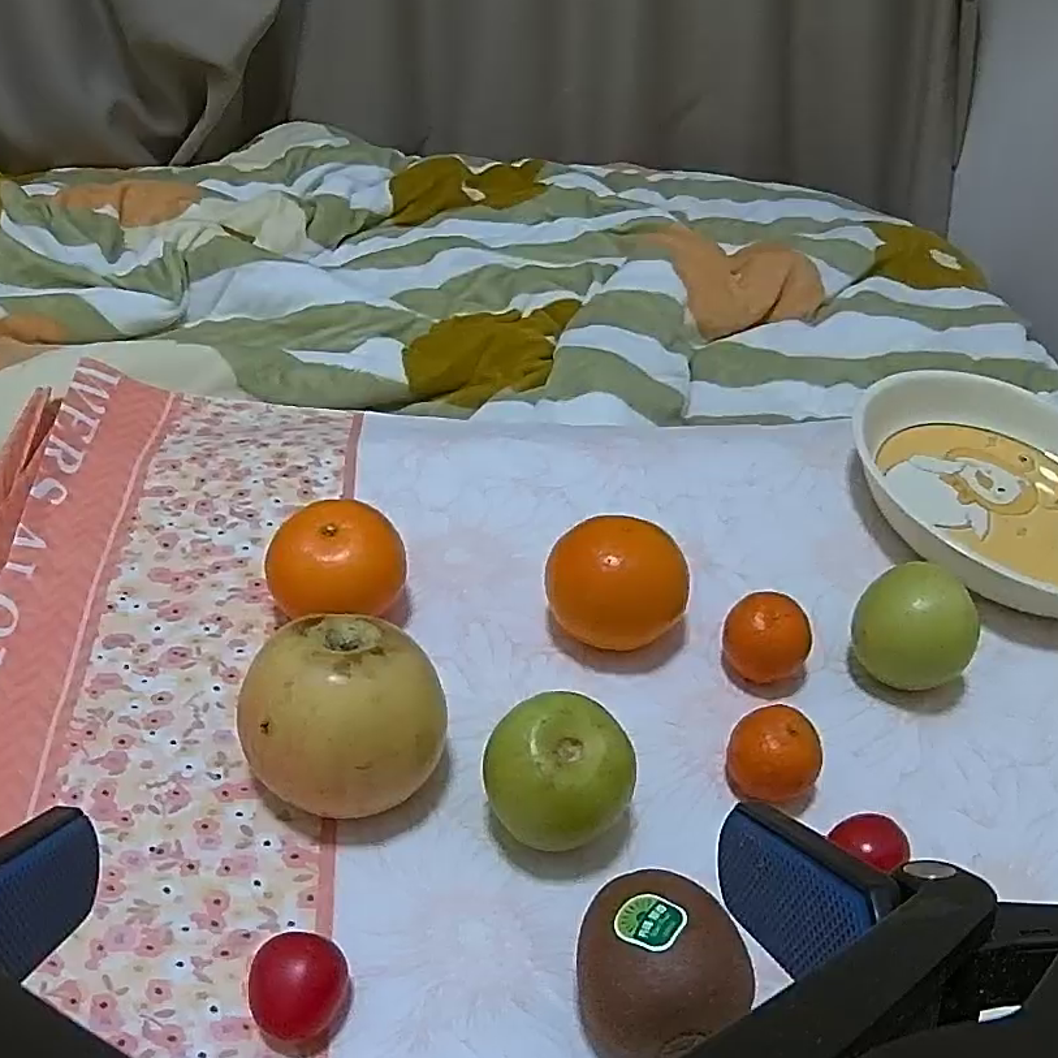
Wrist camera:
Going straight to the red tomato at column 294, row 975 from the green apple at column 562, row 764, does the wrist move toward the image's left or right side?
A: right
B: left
B: left
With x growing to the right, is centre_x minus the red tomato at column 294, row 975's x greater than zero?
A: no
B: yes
B: yes
